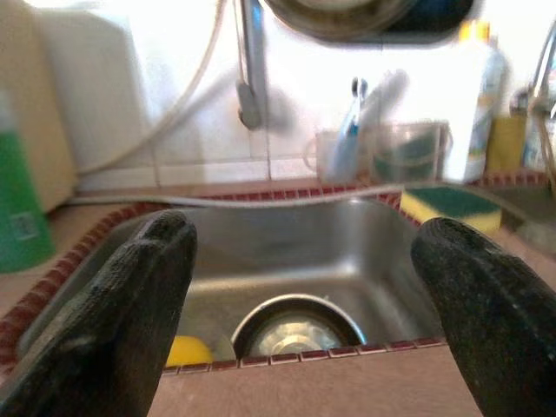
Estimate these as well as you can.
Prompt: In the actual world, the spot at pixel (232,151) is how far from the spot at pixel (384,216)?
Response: That's roughly 26.3cm.

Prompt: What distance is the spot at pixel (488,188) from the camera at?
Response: Roughly 55.2cm.

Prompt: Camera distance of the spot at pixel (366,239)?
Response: The depth is 53.1cm.

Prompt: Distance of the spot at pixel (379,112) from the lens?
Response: It's about 58.4cm away.

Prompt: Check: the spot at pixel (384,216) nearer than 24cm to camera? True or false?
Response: False.

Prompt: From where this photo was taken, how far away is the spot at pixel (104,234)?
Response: About 43.8cm.

